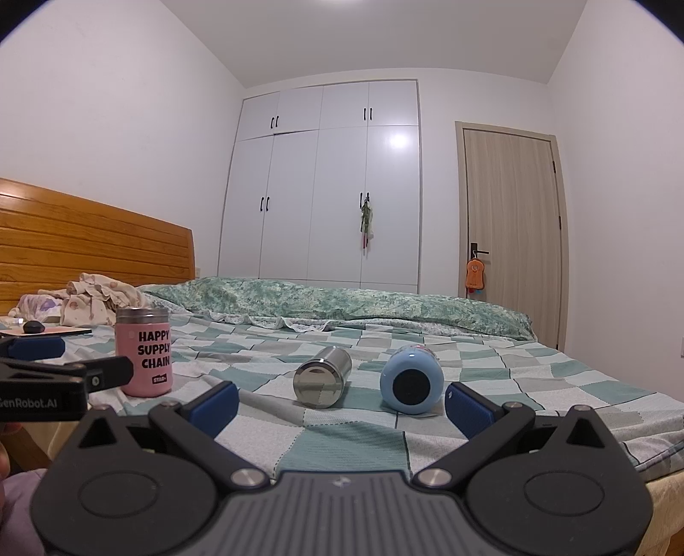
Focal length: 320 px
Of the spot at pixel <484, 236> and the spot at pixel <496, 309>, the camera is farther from the spot at pixel <484, 236>.
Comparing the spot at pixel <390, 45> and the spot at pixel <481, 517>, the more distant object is the spot at pixel <390, 45>.
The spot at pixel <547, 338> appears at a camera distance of 2.1 m.
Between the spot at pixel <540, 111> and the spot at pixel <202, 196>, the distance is 3.1 m.
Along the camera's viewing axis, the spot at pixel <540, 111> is 2.0 m out.
